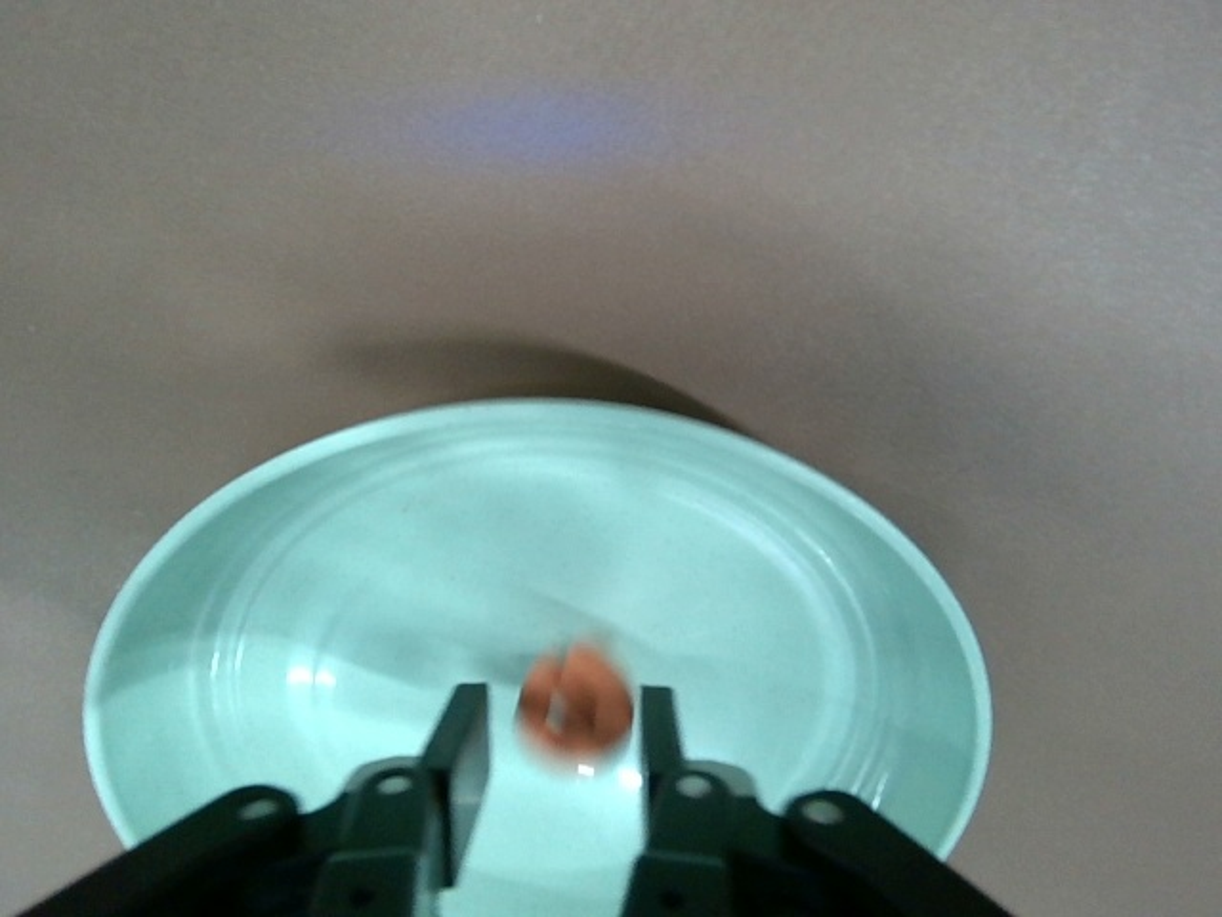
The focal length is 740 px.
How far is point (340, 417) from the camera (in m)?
0.152
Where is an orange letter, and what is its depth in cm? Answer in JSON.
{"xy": [575, 709], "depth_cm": 15.5}
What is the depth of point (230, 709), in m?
0.174
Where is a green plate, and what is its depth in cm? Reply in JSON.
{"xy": [287, 574], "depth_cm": 15.6}
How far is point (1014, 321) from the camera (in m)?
0.145
